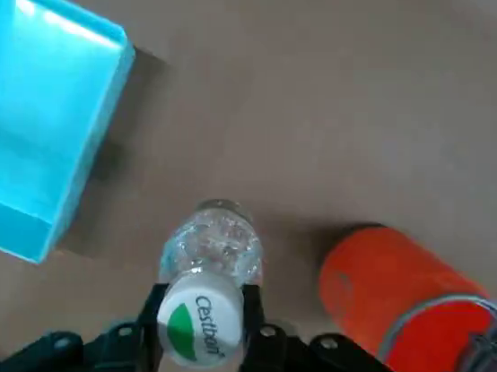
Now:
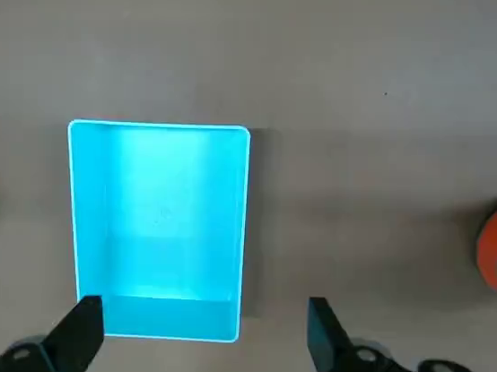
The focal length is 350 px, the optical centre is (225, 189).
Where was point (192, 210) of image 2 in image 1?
[51, 113]
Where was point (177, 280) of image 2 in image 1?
[8, 183]
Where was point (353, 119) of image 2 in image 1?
[250, 87]
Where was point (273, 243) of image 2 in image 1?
[125, 182]
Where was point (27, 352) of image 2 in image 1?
on the gripper
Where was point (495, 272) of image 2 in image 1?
[324, 287]
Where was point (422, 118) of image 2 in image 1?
[315, 115]
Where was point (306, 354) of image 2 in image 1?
[121, 311]
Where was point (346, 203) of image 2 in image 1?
[214, 170]
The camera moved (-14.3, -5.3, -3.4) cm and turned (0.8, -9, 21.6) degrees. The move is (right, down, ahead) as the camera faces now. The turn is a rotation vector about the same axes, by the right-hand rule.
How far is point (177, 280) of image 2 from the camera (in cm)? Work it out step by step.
Same point in image 1: (8, 183)
Lens distortion: small
With the camera's turn undone = (8, 183) rotated by (-0.8, 9, -21.6) degrees = (89, 253)
Disparity in x = 89 - 177 = -88 px
Pixels from centre = 89 - 225 = -136 px
Depth = (focal length * move right - pixels from centre * move ahead) / disparity = (350 * (-14.3) - (-136) * (-3.4)) / (-88) = (-5005 - 462.4) / (-88) = -5467.4 / (-88) = 62.1 cm
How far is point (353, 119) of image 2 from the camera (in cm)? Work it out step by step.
Same point in image 1: (250, 87)
Lens distortion: small
With the camera's turn undone = (250, 87) rotated by (-0.8, 9, -21.6) degrees = (265, 78)
Disparity in x = 265 - 353 = -88 px
Pixels from centre = 265 - 225 = 40 px
Depth = (focal length * move right - pixels from centre * move ahead) / disparity = (350 * (-14.3) - 40 * (-3.4)) / (-88) = (-5005 - (-136)) / (-88) = -4869 / (-88) = 55.3 cm
